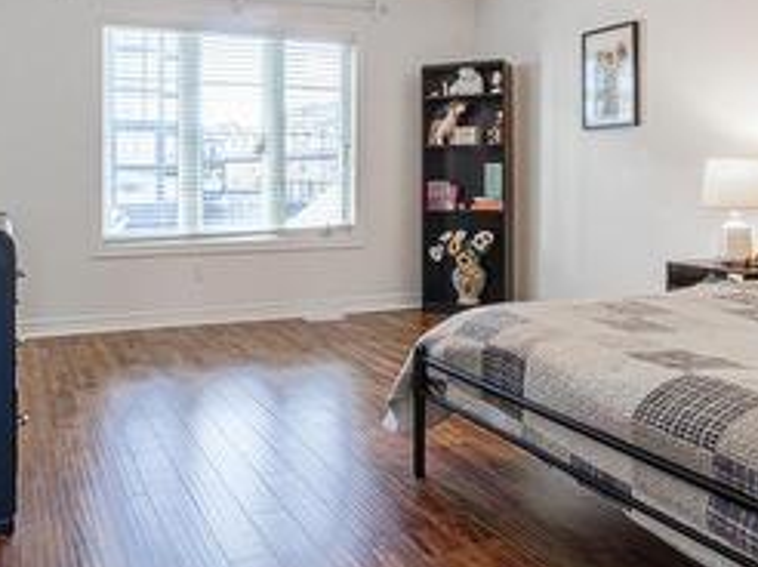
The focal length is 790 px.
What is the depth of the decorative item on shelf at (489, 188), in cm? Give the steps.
Edge pixels: (495, 161), (489, 209)
Actual size ≈ 33.9 cm
Size in pixels = √((495 − 489)² + (209 − 161)²) = 48 px
Distance = focal length × actual size / size in pixels = 790 × 33.9 / 48 = 557.9 cm
